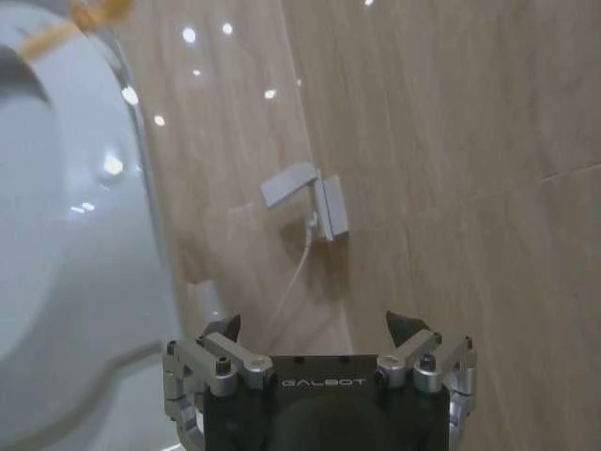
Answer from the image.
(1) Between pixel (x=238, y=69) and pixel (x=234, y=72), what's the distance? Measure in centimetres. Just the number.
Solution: 1.3
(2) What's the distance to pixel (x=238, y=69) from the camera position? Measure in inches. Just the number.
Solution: 29.2
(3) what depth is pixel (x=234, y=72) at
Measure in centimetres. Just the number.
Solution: 73.8
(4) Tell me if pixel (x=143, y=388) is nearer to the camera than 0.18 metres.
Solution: no
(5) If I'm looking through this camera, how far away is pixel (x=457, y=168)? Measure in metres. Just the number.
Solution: 0.299
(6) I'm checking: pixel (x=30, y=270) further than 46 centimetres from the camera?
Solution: no
